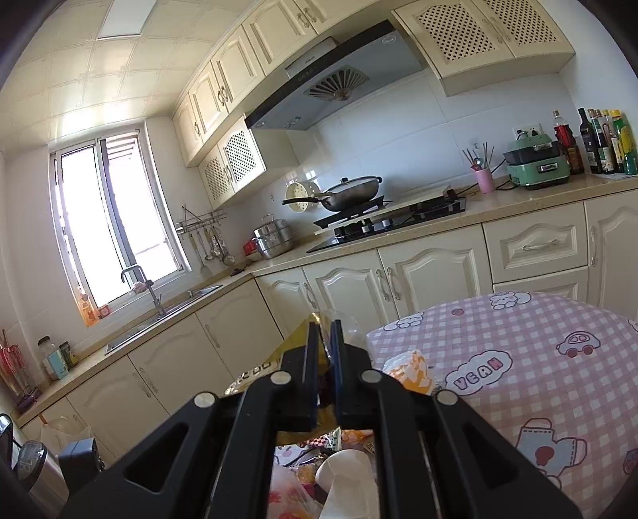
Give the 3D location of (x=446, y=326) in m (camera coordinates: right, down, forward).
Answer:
(0.205, 0.096, 0.359)

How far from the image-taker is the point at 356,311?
3.612 feet

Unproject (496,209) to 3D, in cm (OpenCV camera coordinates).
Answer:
(54.5, -18.2, 61.2)

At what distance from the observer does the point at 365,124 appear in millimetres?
1270

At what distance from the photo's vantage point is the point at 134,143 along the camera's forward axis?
57.52 inches

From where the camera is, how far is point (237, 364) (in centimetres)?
124.0

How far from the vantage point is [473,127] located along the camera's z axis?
3.056ft

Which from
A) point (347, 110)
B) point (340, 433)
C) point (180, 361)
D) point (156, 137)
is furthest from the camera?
point (156, 137)

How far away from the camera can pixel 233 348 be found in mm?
1243

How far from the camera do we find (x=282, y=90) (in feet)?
3.019

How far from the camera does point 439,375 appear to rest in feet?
0.899

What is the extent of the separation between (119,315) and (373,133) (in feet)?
6.474

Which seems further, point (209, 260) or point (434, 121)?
point (209, 260)

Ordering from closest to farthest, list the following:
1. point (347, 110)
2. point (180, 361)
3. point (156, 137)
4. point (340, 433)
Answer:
point (340, 433)
point (180, 361)
point (347, 110)
point (156, 137)

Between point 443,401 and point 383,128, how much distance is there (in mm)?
1463

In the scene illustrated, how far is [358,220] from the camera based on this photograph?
42.54 inches

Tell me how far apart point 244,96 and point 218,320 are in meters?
1.278

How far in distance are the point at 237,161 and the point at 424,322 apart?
158.6cm

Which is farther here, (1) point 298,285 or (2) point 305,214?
(2) point 305,214

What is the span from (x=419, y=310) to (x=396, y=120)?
40.33 inches

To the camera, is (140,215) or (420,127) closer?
(420,127)

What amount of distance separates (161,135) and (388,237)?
2021mm

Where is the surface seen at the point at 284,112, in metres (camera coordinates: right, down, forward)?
(-0.199, -0.819, 1.108)
